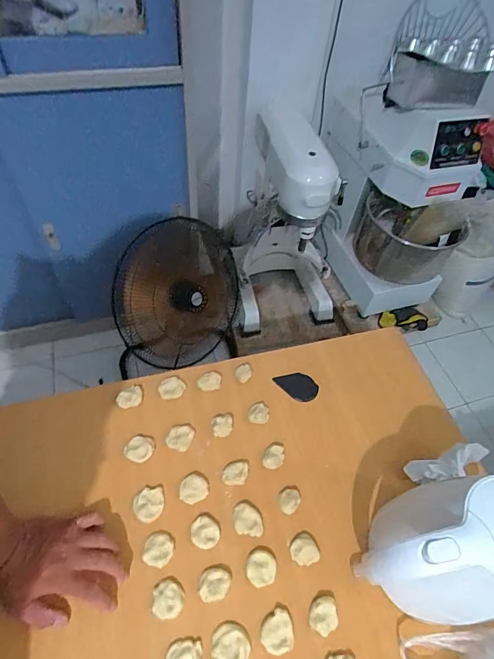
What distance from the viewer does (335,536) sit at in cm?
55.2

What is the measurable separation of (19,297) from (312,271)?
119.2 cm

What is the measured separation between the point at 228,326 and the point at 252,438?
1.064m

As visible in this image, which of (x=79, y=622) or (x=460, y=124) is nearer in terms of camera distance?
(x=79, y=622)

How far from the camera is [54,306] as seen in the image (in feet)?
5.029

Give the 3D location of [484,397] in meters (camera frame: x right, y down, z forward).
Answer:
(1.016, 0.290, 1.676)

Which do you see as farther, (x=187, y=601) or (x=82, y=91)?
(x=82, y=91)

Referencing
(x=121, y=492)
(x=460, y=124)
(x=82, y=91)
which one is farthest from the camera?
(x=460, y=124)

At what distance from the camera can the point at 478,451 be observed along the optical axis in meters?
0.587

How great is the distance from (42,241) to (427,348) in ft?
5.273

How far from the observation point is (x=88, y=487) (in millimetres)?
573

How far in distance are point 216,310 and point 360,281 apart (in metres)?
0.618

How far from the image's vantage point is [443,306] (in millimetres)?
1896

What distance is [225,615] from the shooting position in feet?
1.613

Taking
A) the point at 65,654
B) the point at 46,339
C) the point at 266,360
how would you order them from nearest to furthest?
1. the point at 65,654
2. the point at 266,360
3. the point at 46,339

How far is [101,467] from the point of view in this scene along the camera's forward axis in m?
0.587

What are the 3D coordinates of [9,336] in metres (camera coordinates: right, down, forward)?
(-0.901, 0.025, 1.491)

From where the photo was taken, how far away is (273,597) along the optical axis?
0.507 m

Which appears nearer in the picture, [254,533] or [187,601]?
[187,601]

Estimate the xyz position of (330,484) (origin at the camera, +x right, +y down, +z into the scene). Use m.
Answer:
(0.127, 0.235, 0.595)

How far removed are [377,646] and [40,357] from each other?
143.8 centimetres

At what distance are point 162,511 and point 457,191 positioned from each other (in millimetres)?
1513

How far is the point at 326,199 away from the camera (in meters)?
1.229
